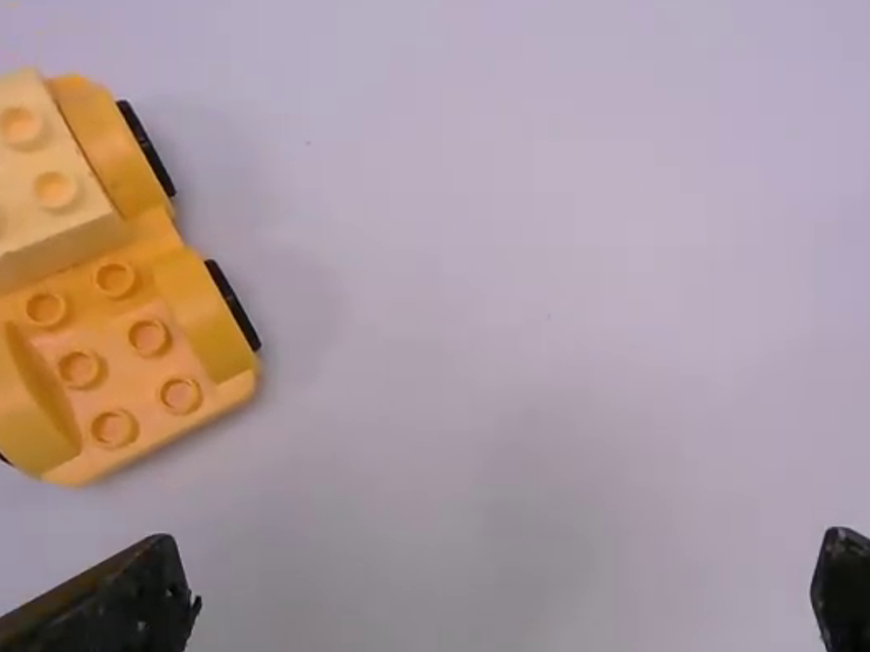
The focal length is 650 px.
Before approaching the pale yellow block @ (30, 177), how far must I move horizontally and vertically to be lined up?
10.1 cm left / 4.3 cm up
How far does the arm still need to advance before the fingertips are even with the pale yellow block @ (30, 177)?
6.8 cm
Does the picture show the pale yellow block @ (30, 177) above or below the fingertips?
above
